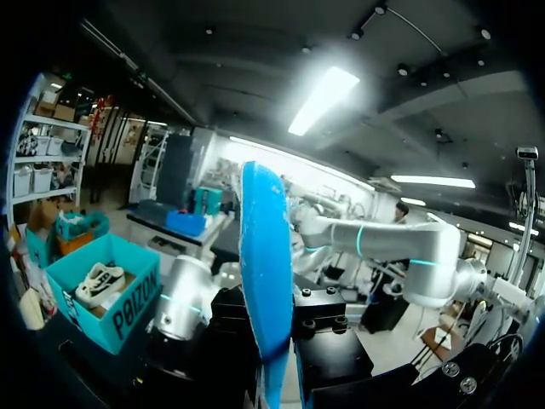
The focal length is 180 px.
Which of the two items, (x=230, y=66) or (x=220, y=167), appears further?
(x=220, y=167)

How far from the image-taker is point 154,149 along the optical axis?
3.07 m

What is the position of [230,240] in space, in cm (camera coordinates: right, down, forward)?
(-40.2, 27.2, 149.6)

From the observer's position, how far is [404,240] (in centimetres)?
32.0

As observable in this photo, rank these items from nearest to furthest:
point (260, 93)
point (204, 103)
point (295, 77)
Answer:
point (295, 77) → point (260, 93) → point (204, 103)

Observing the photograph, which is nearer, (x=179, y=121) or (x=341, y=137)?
(x=341, y=137)

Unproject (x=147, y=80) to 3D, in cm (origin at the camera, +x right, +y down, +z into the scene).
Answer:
(-246.8, -244.9, 207.4)

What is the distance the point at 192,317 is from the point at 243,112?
14.174ft

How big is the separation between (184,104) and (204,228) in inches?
132.36

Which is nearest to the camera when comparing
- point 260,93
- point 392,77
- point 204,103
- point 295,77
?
point 392,77

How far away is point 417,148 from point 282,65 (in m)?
2.60

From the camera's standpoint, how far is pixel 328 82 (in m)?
1.47

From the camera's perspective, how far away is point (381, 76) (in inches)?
57.19

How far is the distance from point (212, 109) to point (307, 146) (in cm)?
267.4

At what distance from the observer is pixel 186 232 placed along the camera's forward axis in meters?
1.35

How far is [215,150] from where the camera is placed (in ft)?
14.15

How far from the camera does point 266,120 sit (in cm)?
389.9

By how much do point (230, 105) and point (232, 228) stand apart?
10.341 ft

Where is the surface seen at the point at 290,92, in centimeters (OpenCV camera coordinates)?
(22.4, -191.4, 251.2)

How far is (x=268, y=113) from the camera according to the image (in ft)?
11.58

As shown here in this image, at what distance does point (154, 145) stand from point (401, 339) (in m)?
5.61

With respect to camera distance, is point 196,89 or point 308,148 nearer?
point 196,89

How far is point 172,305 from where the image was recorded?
0.29m
